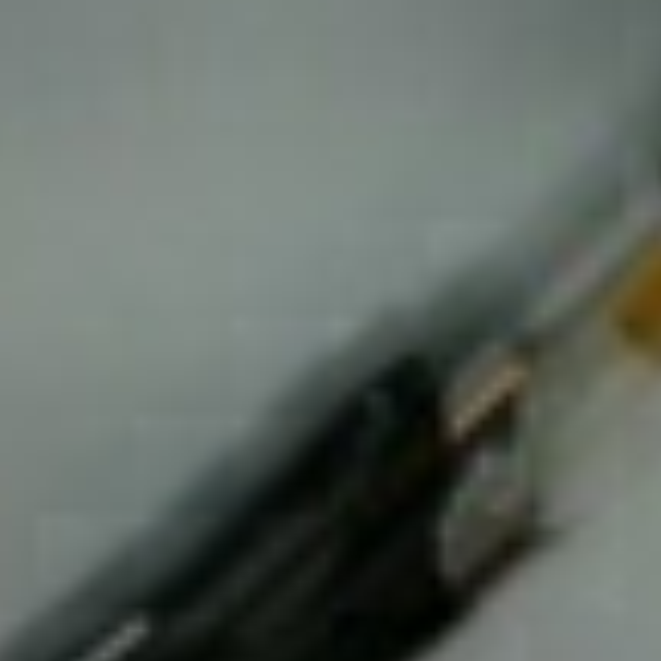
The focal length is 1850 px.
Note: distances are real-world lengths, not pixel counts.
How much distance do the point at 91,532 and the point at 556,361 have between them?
3.4 centimetres

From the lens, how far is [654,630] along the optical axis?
11.9cm

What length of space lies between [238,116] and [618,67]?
0.073 ft

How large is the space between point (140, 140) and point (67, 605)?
3.2cm

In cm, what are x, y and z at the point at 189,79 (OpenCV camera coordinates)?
(-0.8, -1.4, 11.0)

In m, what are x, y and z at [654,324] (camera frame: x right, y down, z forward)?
(0.018, 0.000, 0.104)

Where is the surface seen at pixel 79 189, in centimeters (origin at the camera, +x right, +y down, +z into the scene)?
(-1.5, -0.8, 11.4)

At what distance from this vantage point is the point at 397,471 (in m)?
0.109

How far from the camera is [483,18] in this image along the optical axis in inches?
4.21

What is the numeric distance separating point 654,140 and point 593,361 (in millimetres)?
14

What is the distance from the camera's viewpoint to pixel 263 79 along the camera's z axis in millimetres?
110

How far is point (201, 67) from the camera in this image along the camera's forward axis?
0.110 m

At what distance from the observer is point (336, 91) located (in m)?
0.110

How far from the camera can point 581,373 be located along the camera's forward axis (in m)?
0.106

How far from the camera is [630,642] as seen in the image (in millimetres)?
119

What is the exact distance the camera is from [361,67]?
0.109m
